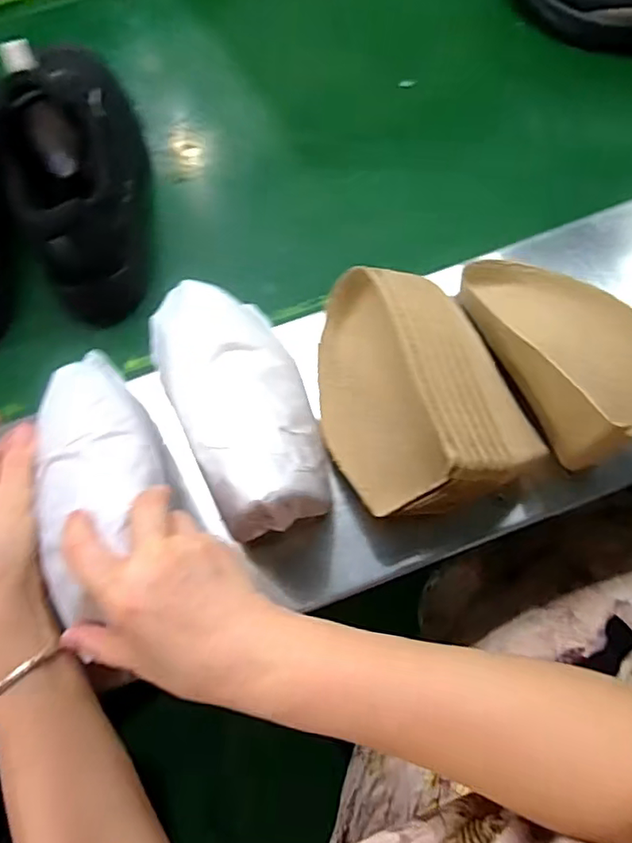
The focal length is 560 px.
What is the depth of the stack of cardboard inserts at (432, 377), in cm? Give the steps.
Opposite edges: (342, 274), (476, 496)
Real size parallel to the image plane ≈ 18.8 cm
Size in the image = √((476 − 342)² + (496 − 274)²) = 259 px
Depth = focal length × real size / size in the image = 560 × 18.8 / 259 = 40.6 cm
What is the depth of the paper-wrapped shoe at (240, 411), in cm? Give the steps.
Opposite edges: (183, 280), (292, 525)
Real size parallel to the image plane ≈ 19.6 cm
Size in the image = √((292 − 183)² + (525 − 280)²) = 268 px
Depth = focal length × real size / size in the image = 560 × 19.6 / 268 = 41.0 cm
